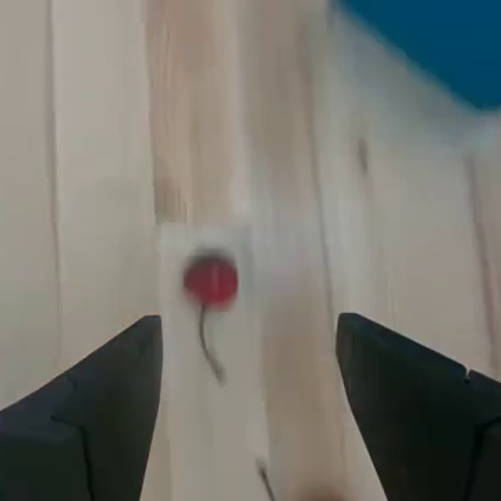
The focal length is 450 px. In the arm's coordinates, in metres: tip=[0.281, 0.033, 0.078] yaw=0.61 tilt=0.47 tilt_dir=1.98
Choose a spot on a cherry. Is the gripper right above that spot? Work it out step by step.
Cherry: pixel (210, 280)
Going straight down, the gripper lands at: (210, 314)
Error right in the picture ≈ -0.002 m
Error up in the picture ≈ 0.015 m
Picture right, in the arm's axes = (cos(yaw), sin(yaw)) = (cos(0.61), sin(0.61)) = (0.820, 0.573)
Picture up, in the arm's axes = (-sin(yaw), cos(yaw)) = (-0.573, 0.820)
Move = error right * picture right + error up * picture up = -0.002 * (0.820, 0.573) + 0.015 * (-0.573, 0.820) = (-0.010, 0.011) m
Target = tip + move = (0.281, 0.033) + (-0.010, 0.011) = (0.271, 0.044) m
Distance to move = sqrt((-0.010)^2 + 0.011^2) = 0.015 m
Lined up (within 0.02 m)? 0.015 < 0.02, so yes
